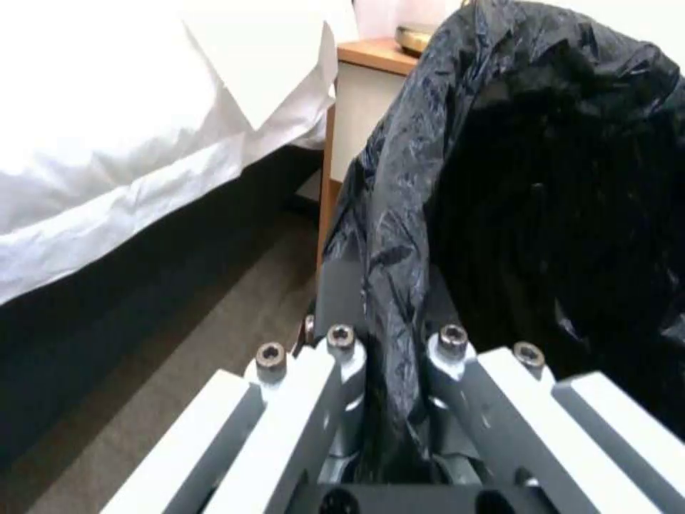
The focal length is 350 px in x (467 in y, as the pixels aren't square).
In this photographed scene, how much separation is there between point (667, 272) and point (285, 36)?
1.008 ft

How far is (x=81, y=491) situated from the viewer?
19.31 inches

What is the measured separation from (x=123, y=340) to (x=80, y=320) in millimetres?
61

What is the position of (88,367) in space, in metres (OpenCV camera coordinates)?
(-0.261, 0.085, 0.355)

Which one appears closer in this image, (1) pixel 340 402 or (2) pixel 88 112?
(1) pixel 340 402

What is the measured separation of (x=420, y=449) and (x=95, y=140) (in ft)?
0.863

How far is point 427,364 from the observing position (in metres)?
0.092

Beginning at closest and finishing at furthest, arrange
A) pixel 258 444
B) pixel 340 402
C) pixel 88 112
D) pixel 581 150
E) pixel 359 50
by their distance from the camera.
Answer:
pixel 258 444 < pixel 340 402 < pixel 581 150 < pixel 88 112 < pixel 359 50

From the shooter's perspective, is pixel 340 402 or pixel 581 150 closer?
pixel 340 402

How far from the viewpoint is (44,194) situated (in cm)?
21.7

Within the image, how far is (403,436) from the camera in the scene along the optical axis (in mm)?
85

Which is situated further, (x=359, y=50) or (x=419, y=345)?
(x=359, y=50)

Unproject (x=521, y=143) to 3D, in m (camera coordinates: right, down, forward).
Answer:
(0.086, -0.041, 0.167)

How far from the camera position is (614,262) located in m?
0.173

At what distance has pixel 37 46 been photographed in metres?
0.207

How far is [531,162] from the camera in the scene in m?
0.171

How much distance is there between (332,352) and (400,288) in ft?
0.075

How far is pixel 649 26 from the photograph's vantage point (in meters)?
0.683

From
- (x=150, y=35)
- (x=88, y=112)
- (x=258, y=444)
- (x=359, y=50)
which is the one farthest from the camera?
(x=359, y=50)

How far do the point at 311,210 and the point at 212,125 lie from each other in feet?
2.600

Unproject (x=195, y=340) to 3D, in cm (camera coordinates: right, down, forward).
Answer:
(-29.9, 12.8, 70.9)

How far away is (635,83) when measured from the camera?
14.2cm

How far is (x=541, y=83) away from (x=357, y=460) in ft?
0.430
